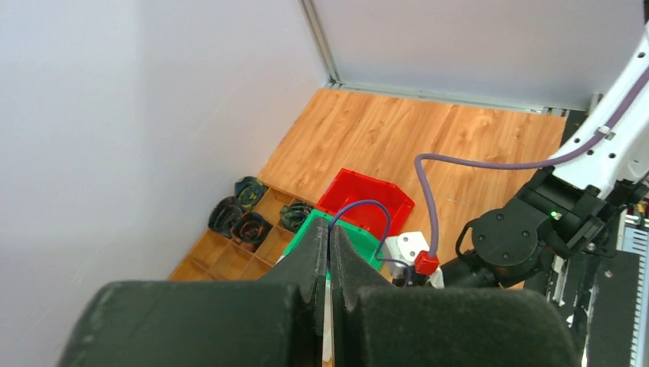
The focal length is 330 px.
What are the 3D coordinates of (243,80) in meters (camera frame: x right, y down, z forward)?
(-0.220, -0.270, 0.838)

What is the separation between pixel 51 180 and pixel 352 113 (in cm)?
72.3

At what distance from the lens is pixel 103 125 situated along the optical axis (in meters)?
0.595

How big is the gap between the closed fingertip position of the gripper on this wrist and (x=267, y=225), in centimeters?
65.1

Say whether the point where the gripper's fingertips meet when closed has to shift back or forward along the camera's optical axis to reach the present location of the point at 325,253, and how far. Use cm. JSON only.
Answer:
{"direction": "back", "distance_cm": 4.5}

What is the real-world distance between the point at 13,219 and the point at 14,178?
67mm

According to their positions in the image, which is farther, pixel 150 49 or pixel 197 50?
pixel 197 50

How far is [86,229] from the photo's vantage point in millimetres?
613

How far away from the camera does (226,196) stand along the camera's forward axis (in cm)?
88.8

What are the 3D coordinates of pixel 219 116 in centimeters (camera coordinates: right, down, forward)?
(-27.0, -17.1, 80.1)

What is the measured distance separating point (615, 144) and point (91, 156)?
76.6cm

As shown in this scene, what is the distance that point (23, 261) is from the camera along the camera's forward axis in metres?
0.545

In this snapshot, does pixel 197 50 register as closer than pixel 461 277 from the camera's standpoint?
No

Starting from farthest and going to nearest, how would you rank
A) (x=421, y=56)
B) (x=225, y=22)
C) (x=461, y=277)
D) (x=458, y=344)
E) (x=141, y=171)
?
1. (x=421, y=56)
2. (x=225, y=22)
3. (x=141, y=171)
4. (x=461, y=277)
5. (x=458, y=344)

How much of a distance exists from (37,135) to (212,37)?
0.387 meters

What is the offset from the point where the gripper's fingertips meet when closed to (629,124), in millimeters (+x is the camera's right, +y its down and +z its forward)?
(296, -80, 173)

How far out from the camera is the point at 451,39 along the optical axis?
833 millimetres

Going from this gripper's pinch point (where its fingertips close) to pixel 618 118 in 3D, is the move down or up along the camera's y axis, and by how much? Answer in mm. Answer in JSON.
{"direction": "up", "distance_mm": 88}

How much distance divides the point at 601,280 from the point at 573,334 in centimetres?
10.8

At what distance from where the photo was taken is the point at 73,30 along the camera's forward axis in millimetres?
523

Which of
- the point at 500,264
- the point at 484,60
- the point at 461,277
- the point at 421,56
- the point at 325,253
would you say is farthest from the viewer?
the point at 421,56

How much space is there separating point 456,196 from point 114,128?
70.7 centimetres

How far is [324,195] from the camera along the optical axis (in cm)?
74.4

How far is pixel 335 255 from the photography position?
0.331 feet

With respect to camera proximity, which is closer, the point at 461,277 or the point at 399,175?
the point at 461,277

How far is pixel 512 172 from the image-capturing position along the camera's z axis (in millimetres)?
724

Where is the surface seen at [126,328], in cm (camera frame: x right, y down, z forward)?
(-2.0, 1.4, 3.1)
